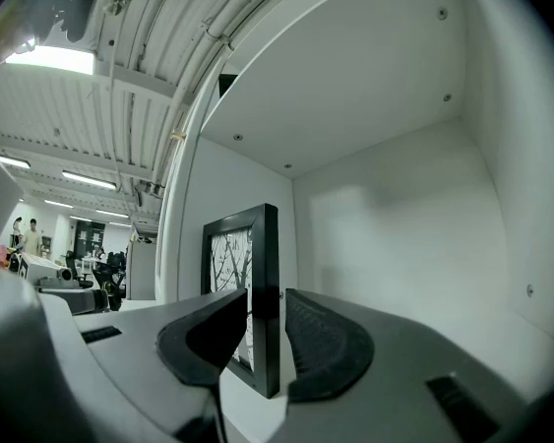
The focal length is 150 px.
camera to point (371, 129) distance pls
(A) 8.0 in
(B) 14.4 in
A
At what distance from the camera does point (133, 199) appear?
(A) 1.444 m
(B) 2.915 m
B
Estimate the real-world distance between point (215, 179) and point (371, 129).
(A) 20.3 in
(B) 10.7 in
B
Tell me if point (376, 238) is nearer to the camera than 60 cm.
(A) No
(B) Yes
B
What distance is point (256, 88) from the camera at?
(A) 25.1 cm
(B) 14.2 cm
B
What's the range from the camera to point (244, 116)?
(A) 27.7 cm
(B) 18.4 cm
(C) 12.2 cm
B
